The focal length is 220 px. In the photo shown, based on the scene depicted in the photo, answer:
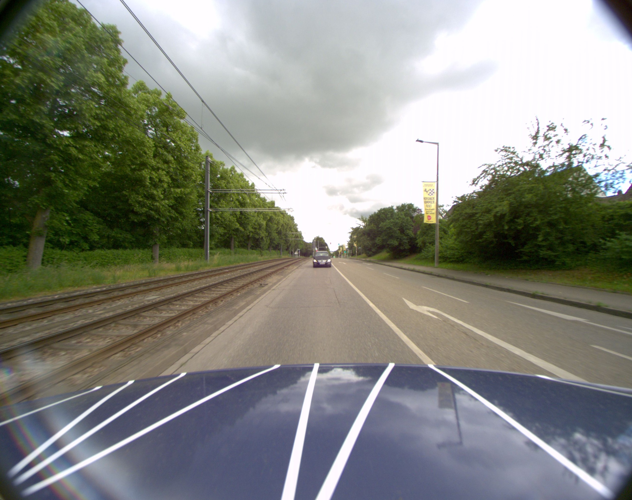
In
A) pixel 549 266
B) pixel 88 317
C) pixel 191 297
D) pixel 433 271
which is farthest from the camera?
pixel 433 271

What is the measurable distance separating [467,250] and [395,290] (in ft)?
39.3

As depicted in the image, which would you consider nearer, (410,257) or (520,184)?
(520,184)

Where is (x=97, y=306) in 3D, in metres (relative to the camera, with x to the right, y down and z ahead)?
(-6.89, 1.70, 6.96)

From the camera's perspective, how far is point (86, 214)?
1431cm

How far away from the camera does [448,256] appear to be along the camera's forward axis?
19612 millimetres

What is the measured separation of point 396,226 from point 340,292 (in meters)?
22.5

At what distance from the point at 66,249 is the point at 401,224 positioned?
30.5 metres

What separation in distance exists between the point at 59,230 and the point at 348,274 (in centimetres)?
1633

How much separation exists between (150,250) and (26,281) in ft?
32.4

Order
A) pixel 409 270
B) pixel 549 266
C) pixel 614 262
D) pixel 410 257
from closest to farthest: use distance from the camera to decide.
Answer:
pixel 614 262, pixel 549 266, pixel 409 270, pixel 410 257

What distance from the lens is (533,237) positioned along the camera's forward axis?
38.0 ft

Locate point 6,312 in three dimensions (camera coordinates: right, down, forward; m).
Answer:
(-9.02, 1.73, 6.44)

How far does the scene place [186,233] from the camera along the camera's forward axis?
947 inches

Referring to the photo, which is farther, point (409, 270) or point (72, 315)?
point (409, 270)

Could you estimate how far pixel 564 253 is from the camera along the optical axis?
35.8 ft

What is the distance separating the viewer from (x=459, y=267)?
16256mm

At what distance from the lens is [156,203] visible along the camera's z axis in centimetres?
1634

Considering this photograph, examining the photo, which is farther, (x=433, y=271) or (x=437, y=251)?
(x=437, y=251)

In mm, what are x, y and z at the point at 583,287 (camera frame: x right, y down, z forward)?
(10274, 1339, 8561)

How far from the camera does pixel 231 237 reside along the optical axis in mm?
35140

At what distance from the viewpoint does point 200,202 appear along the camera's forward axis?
24467mm

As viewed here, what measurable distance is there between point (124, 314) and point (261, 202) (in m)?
35.9
